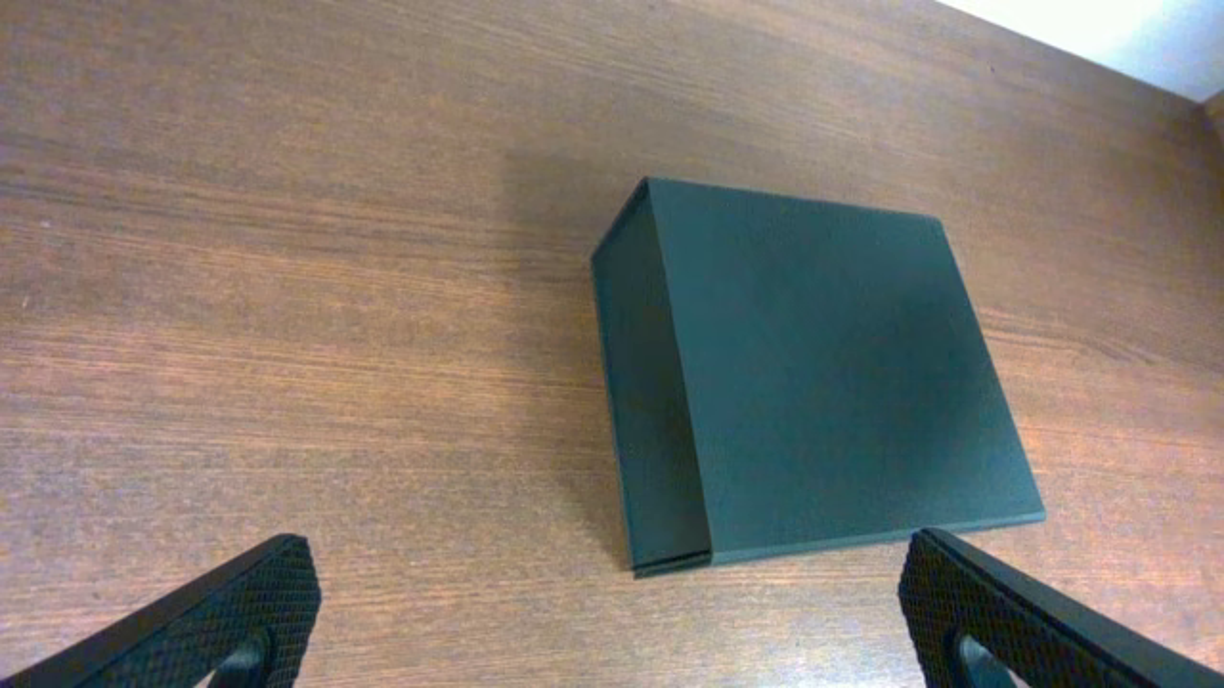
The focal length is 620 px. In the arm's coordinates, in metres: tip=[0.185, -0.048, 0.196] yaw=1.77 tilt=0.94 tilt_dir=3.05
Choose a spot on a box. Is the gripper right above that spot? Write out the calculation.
Box: pixel (813, 423)
Where the gripper would land: (438, 603)
Error right in the image ≈ 0.147 m
Error up in the image ≈ 0.077 m
Image right, in the arm's axes = (cos(yaw), sin(yaw)) = (cos(1.77), sin(1.77)) = (-0.198, 0.980)
Image up, in the arm's axes = (-sin(yaw), cos(yaw)) = (-0.980, -0.198)
Move = error right · image right + error up · image up = 0.147 · (-0.198, 0.980) + 0.077 · (-0.980, -0.198) = (-0.105, 0.129) m
Target = tip + move = (0.185, -0.048) + (-0.105, 0.129) = (0.080, 0.081) m
Length of the move = √((-0.105)² + 0.129²) = 0.166 m
Lined up (within 0.02 m)? 0.166 ≥ 0.02, so no
